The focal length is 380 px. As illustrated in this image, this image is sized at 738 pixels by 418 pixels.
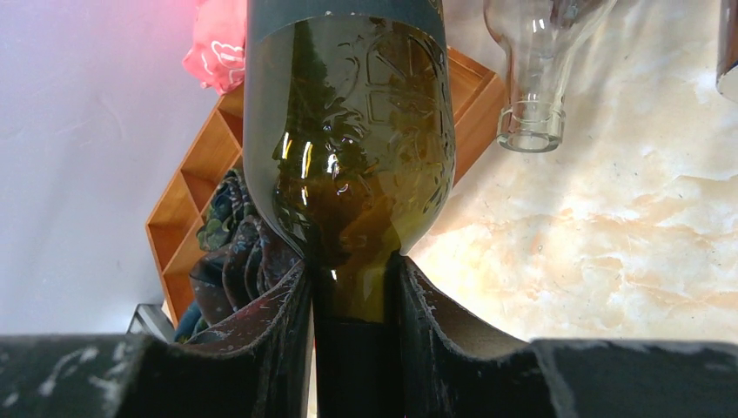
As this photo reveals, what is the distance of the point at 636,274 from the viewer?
198mm

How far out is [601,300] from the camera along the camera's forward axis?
20.5 centimetres

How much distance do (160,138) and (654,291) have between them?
51.3 centimetres

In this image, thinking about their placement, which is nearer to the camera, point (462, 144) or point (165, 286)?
point (462, 144)

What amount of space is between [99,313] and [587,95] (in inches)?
23.06

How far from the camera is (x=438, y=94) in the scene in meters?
0.115

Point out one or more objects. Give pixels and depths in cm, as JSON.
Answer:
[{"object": "wine bottle", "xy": [348, 148], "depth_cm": 10.4}]

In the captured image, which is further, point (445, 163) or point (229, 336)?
point (445, 163)

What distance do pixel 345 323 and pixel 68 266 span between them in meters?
0.505

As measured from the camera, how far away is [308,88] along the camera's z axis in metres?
0.106

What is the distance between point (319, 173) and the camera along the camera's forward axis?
0.106 meters

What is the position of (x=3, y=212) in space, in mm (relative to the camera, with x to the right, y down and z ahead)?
(-379, 1, 386)

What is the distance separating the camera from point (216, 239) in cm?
31.0

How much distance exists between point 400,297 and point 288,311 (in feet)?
0.101

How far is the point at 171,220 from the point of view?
0.452 m

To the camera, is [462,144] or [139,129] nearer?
[462,144]

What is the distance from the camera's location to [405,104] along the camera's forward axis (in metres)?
0.107

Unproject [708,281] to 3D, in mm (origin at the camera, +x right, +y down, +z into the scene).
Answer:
(165, 34, 181)
